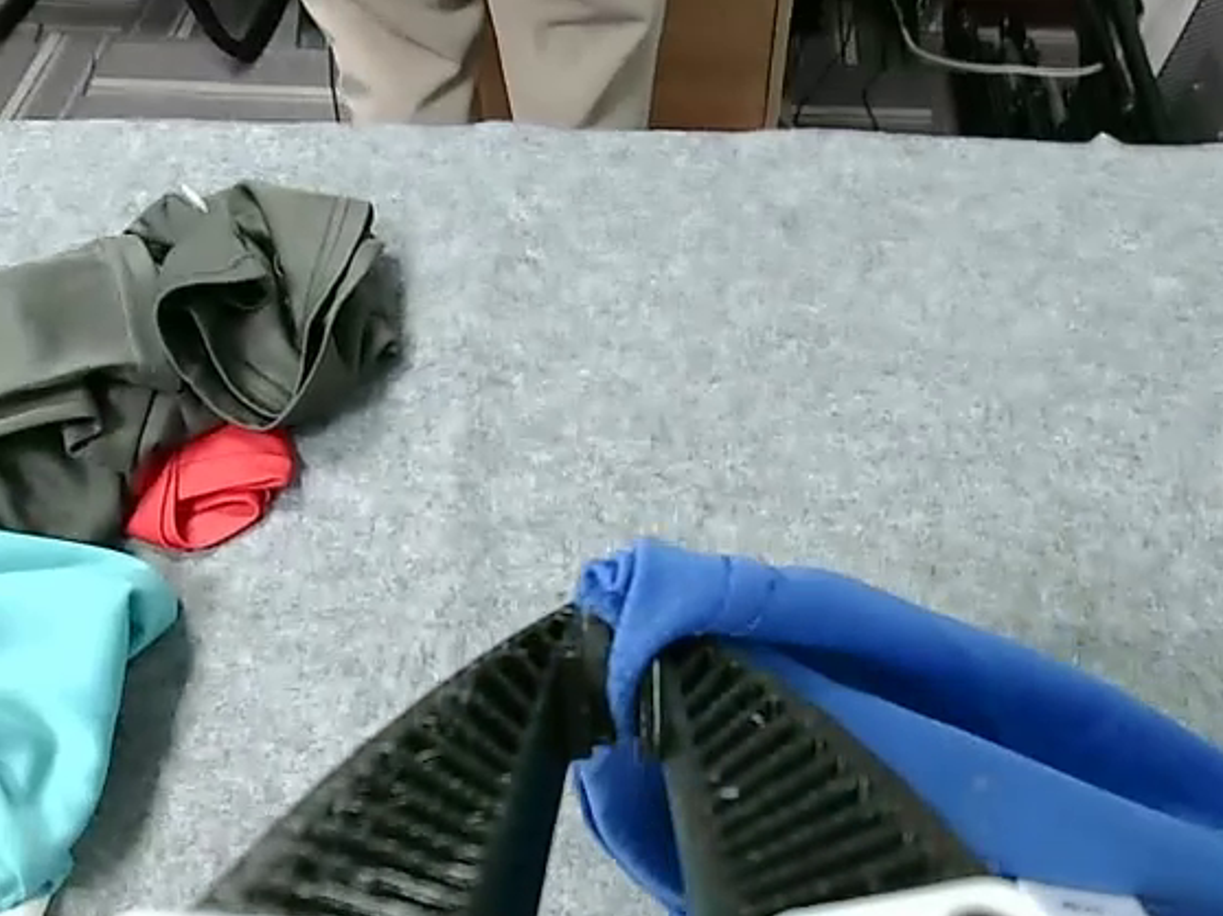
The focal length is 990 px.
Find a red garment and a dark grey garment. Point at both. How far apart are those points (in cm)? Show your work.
Red garment: at (220, 483), depth: about 44.9 cm
Dark grey garment: at (239, 310), depth: about 45.0 cm
Offset across the image: about 7.8 cm
Depth offset = 45.0 - 44.9 = 0.1 cm
Straight-line distance = sqrt(offset across the image^2 + depth offset^2) = sqrt(7.8^2 + 0.1^2) = 7.8 cm
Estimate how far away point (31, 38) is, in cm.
169.4
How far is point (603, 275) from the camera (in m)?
0.54
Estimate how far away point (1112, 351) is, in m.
0.47
